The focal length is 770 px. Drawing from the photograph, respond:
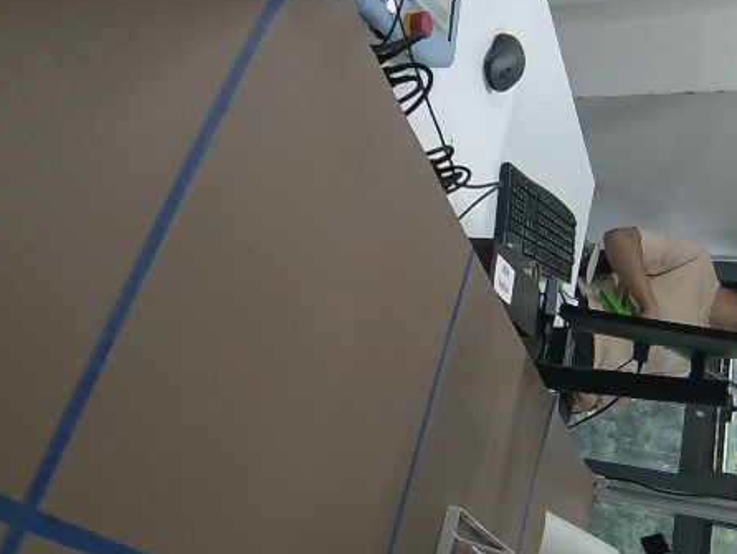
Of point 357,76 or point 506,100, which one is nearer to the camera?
point 357,76

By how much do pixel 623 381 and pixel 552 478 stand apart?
0.197m

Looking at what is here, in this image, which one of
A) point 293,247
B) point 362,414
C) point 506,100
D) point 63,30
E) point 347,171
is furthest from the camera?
point 506,100

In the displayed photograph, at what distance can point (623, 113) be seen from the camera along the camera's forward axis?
7.705 feet

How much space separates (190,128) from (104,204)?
0.074 metres

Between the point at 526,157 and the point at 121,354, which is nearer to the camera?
the point at 121,354

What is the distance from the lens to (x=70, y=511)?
37.4cm

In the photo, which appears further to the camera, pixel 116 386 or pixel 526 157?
pixel 526 157

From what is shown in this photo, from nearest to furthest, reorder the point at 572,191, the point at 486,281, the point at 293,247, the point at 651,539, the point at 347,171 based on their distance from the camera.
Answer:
1. the point at 293,247
2. the point at 347,171
3. the point at 651,539
4. the point at 486,281
5. the point at 572,191

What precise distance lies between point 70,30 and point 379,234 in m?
0.327

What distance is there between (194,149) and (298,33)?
0.132 metres

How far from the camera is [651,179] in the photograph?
258.7 centimetres

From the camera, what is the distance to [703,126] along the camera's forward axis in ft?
7.547

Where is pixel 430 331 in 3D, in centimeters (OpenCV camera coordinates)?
(6.0, 5.2, 74.0)

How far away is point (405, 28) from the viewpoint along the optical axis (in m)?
0.801

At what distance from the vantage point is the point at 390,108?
0.638 metres

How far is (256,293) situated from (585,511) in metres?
1.077

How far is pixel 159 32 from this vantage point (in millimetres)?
402

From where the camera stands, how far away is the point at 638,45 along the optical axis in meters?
2.347

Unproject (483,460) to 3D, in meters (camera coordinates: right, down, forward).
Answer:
(0.133, 0.211, 0.894)

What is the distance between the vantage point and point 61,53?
0.350 metres

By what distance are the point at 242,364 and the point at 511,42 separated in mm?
815

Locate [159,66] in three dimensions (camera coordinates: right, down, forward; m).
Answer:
(-0.111, -0.111, 0.404)
